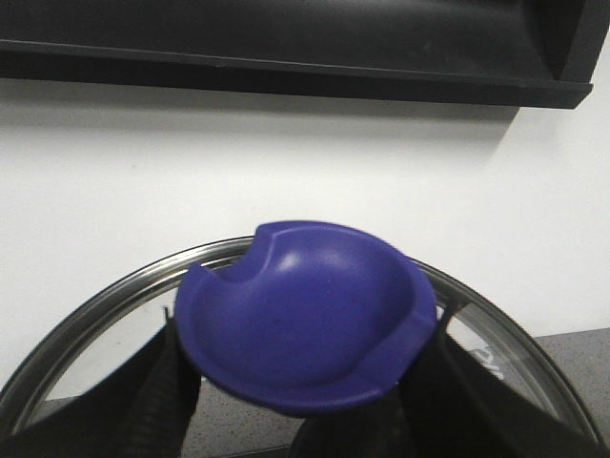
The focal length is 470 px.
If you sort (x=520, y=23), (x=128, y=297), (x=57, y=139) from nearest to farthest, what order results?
1. (x=128, y=297)
2. (x=57, y=139)
3. (x=520, y=23)

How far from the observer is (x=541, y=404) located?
18.9 centimetres

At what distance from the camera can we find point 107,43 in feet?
1.007

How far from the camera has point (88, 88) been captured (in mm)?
358

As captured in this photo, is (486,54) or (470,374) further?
(486,54)

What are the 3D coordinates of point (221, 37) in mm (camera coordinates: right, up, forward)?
(-58, 120, 329)

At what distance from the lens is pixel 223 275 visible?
124 millimetres

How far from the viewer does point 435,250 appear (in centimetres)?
51.6

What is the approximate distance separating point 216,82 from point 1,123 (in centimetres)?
16.7

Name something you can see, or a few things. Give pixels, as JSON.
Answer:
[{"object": "glass lid", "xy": [86, 325]}]

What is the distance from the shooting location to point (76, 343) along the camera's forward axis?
0.164 meters

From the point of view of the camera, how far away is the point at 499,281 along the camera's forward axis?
1.831 ft

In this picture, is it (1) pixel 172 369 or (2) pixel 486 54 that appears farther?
(2) pixel 486 54

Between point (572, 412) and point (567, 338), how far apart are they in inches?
19.52

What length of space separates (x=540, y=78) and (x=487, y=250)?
0.676 feet

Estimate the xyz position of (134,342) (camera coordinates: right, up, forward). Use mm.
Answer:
(-161, -124, 446)

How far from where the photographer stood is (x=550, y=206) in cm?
54.2

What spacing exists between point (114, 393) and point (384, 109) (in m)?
0.398
